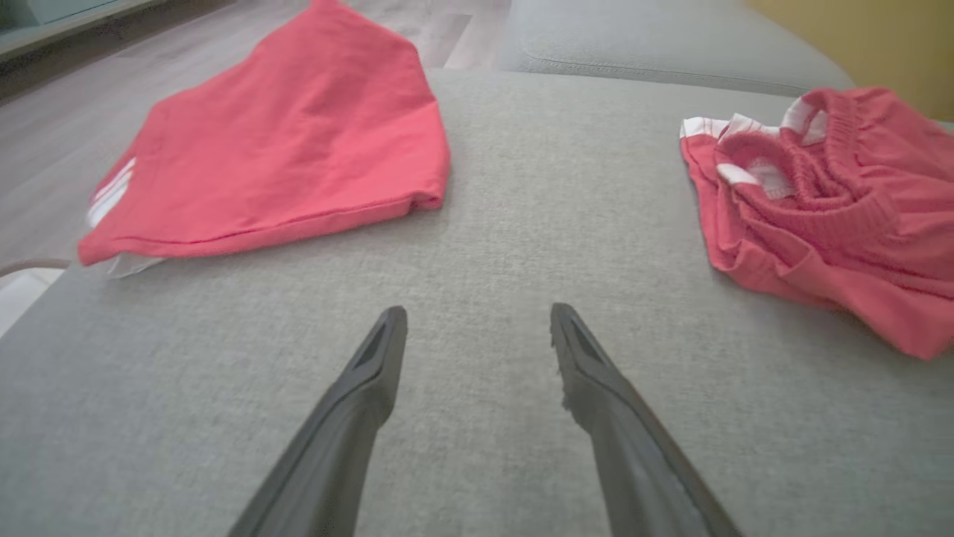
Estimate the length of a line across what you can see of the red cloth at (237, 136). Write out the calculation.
Physical size ≈ 21.2 cm
Edges: (114, 166), (430, 91)
Apparent size = √((430 - 114)² + (166 - 91)²) = 325 px
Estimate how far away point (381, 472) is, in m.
0.128
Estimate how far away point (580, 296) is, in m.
0.168
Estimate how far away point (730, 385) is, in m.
0.142
